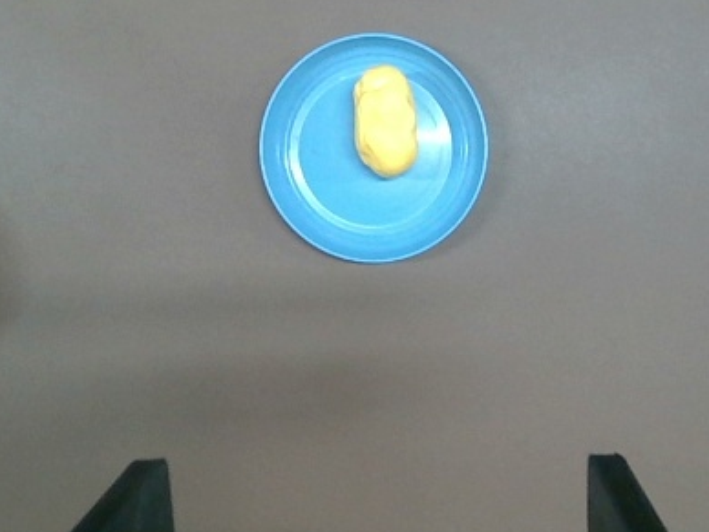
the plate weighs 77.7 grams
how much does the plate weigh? the plate weighs 77.7 grams.
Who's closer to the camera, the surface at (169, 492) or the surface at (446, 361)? surface at (169, 492)
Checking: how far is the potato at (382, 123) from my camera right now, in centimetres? 58.3
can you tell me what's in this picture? a lumpy yellow object sits on a round blue plate on a plain grey surface, with two dark gripper tips at the bottom edge.
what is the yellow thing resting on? on the blue plate
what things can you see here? a plate, a yellow lump, gripper fingers
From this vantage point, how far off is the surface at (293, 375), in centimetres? 66.0
